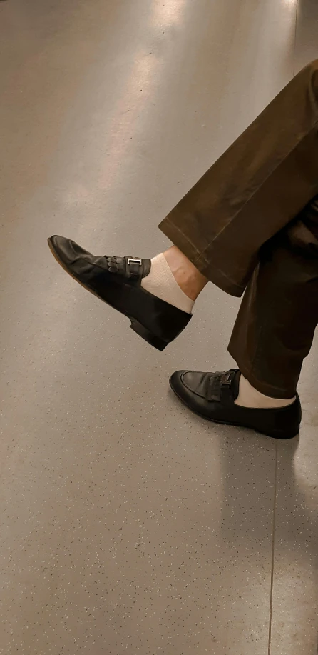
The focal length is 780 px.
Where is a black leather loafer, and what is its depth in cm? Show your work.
Pixel: (122, 291)
Opposite edges: (51, 236), (178, 333)
Apparent size = √((178 − 51)² + (333 − 236)²) = 160 px
Real size ≈ 28.3 cm
Depth = focal length × real size ÷ apparent size = 780 × 28.3 ÷ 160 = 138.0 cm
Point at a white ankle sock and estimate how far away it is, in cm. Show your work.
Pixel: (166, 285)
Opposite edges: (151, 260), (188, 313)
Apparent size = √((188 − 151)² + (313 − 260)²) = 65 px
Real size ≈ 11.3 cm
Depth = focal length × real size ÷ apparent size = 780 × 11.3 ÷ 65 = 135.6 cm
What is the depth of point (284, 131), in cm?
118.9
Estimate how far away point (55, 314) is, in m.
1.77
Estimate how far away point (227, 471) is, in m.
1.52
